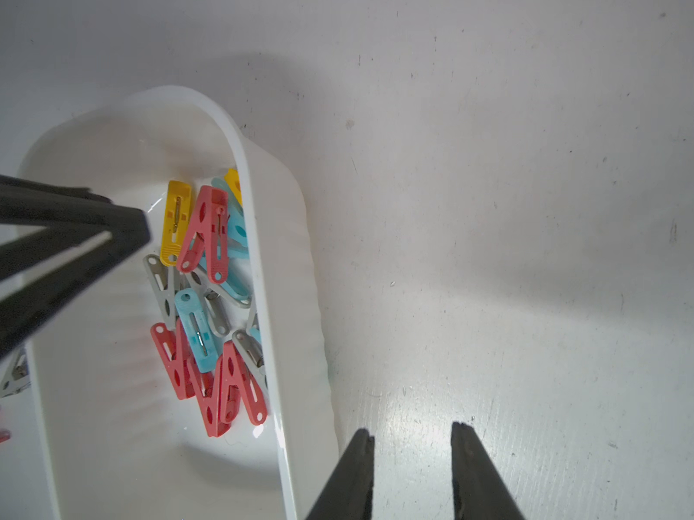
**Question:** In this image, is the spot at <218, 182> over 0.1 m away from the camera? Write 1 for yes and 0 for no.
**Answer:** 1

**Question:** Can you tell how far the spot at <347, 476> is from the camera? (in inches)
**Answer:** 2.7

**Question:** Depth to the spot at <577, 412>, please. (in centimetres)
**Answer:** 14.0

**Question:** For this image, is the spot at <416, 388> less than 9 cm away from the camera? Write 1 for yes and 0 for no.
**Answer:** 0

